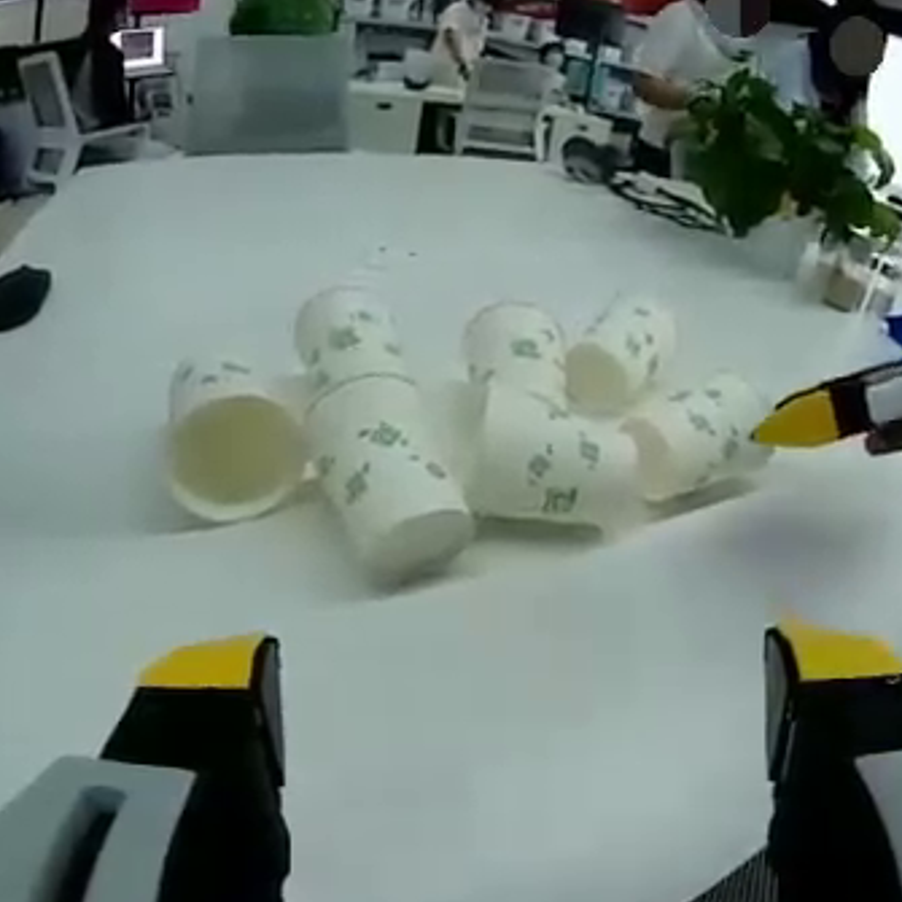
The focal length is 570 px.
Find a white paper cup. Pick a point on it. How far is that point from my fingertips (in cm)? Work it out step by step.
Where the fingertips would meet: at (511, 595), depth ≈ 12.4 cm
White paper cup: at (623, 351), depth ≈ 39.6 cm
Forward = object depth - fingertip depth = 39.6 - 12.4 = 27.2 cm
Right of the fingertips ≈ 7.3 cm
Down from the fingertips ≈ -6.8 cm
Straight-line distance = √(forward² + right² + down²) = √(27.2² + 7.3² + (-6.8)²) = 29.0 cm
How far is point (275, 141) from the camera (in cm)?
133.4
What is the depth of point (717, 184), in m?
0.82
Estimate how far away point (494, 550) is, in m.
0.29
